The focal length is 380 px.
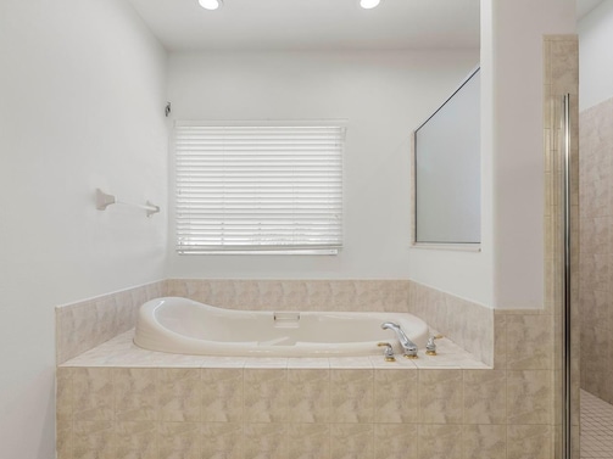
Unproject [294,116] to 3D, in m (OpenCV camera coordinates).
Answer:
(-0.09, -0.83, 2.77)

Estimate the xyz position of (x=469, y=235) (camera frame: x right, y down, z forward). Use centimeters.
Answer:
(81, 3, 189)

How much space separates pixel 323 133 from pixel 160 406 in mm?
2025

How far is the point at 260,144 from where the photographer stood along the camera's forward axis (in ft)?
9.07

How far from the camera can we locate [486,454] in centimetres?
155

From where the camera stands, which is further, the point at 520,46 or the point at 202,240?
the point at 202,240

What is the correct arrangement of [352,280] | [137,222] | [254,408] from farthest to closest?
[352,280] > [137,222] > [254,408]

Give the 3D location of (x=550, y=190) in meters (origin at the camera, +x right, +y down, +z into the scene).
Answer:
(1.02, -0.16, 1.60)

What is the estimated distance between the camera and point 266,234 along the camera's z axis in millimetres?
2743

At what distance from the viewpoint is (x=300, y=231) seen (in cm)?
274

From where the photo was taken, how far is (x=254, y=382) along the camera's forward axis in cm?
155

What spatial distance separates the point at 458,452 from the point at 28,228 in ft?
6.32

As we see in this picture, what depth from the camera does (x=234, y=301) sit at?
8.90ft

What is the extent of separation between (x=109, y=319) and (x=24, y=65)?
3.96 ft

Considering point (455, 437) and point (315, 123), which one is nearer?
point (455, 437)

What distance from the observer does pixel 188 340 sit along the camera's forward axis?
1748 mm

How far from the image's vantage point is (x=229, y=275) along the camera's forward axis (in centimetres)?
274

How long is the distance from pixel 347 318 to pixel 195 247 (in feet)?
3.97

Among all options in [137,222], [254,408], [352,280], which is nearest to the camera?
[254,408]

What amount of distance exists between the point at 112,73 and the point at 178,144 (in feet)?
2.58

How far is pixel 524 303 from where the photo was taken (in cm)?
160

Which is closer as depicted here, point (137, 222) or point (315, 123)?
point (137, 222)

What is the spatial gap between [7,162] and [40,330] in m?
0.65
